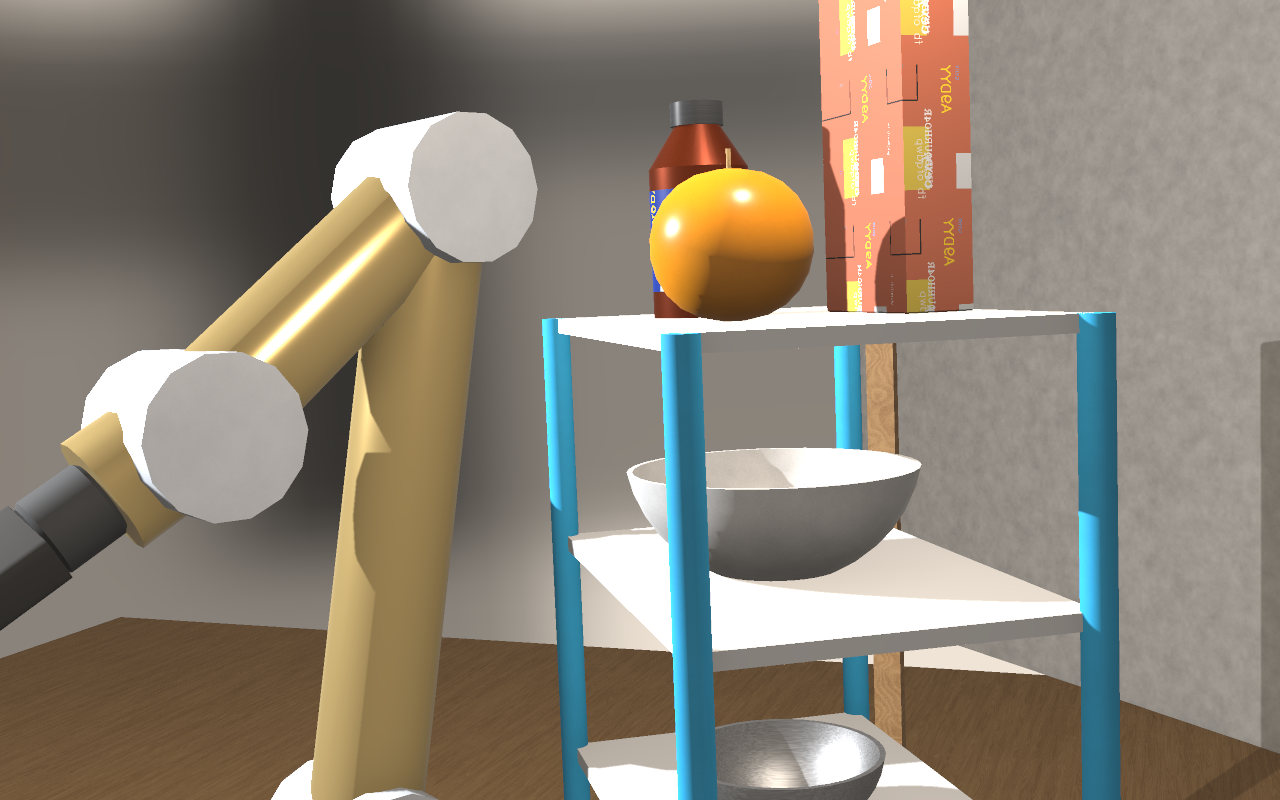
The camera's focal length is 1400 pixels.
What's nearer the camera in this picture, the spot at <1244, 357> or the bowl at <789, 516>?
the bowl at <789, 516>
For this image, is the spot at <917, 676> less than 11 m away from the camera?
yes
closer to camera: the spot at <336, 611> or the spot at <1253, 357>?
the spot at <336, 611>
